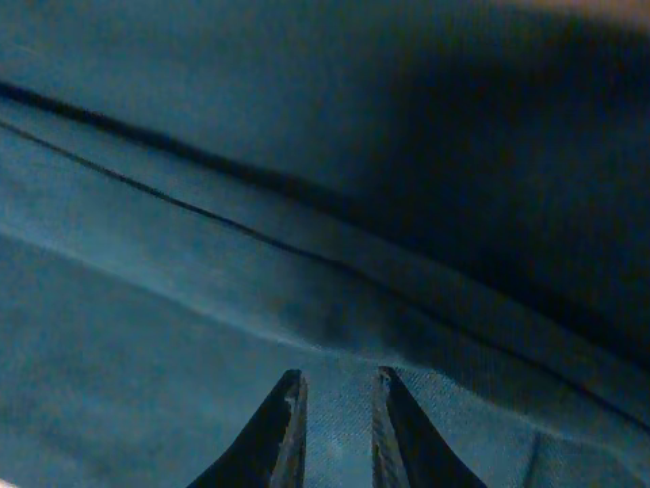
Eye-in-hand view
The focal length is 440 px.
In the photo, the dark fabric seen at 113,271 is found to the left of the gripper.
From the viewpoint of this photo, the dark fabric seen at 113,271 is 13.7 centimeters away.
